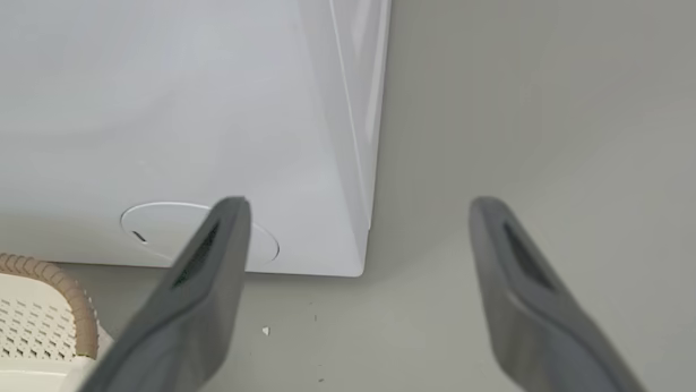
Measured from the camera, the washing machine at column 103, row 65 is 25.5 centimeters away.
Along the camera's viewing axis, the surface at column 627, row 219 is 47.4 centimeters out.
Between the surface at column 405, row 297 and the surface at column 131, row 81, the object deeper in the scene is the surface at column 405, row 297.
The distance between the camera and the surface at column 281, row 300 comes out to 47.6 centimeters.
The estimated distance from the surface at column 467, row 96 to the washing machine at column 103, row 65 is 39.9 centimeters.
